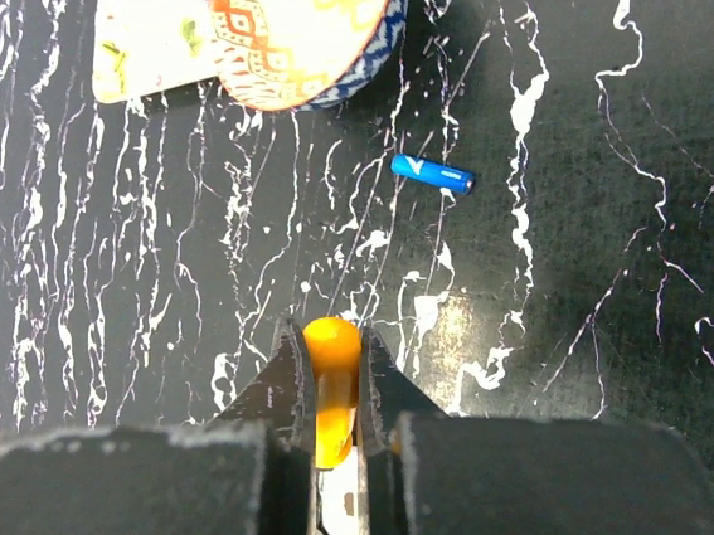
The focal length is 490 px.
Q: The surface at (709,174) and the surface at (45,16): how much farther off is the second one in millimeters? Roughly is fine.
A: 307 millimetres
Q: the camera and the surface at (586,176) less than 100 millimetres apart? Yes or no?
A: No
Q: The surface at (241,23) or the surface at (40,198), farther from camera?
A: The surface at (40,198)
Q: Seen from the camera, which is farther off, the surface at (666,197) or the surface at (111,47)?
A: The surface at (111,47)
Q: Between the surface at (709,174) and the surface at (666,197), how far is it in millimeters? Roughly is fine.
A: 16 millimetres
